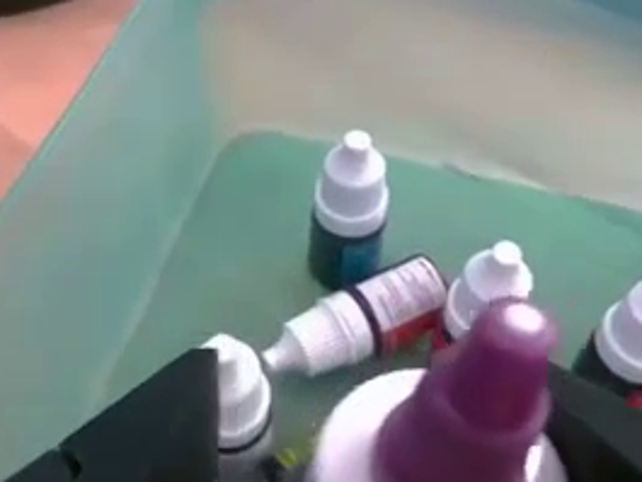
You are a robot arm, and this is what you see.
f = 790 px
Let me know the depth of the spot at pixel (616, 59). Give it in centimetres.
23.4 centimetres

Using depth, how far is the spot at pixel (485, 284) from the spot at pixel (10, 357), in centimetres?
10.3 centimetres

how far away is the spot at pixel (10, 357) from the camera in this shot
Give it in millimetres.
162 millimetres

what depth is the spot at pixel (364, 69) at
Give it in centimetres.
24.9 centimetres

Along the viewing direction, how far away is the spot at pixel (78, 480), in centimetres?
6.7 centimetres

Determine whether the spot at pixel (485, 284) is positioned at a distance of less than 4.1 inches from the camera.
No

